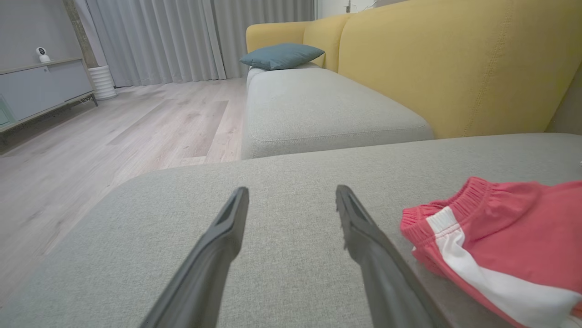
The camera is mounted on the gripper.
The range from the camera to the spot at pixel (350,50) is 4.2ft.
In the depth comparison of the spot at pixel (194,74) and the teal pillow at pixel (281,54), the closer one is the teal pillow at pixel (281,54).
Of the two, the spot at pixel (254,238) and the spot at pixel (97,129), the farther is the spot at pixel (97,129).
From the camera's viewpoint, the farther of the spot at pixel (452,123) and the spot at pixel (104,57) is the spot at pixel (104,57).
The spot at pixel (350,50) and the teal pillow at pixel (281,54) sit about 1.7ft from each other.
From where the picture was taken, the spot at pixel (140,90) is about 9.9ft away.
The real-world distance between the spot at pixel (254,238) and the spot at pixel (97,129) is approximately 7.1ft.
